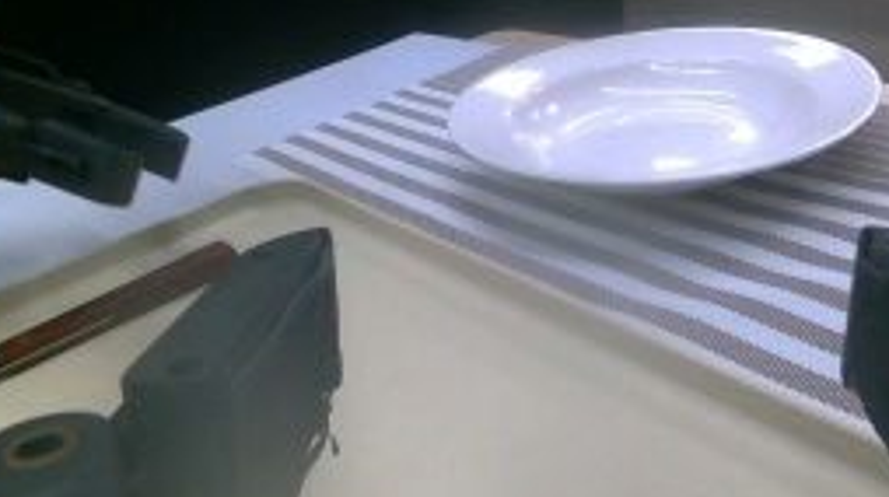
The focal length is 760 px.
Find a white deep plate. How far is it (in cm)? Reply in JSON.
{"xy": [666, 110], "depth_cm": 43.0}
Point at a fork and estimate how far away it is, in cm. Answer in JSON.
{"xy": [183, 274], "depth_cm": 33.6}
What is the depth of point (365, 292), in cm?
31.2
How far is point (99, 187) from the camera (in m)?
0.297
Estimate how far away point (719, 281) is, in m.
0.291
